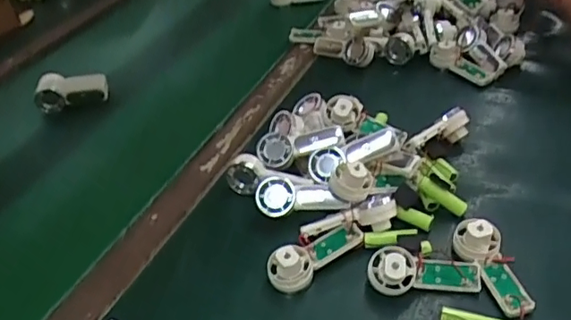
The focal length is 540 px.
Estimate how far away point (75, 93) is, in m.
0.727
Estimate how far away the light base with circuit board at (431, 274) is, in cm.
47.1
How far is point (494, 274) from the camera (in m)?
0.456
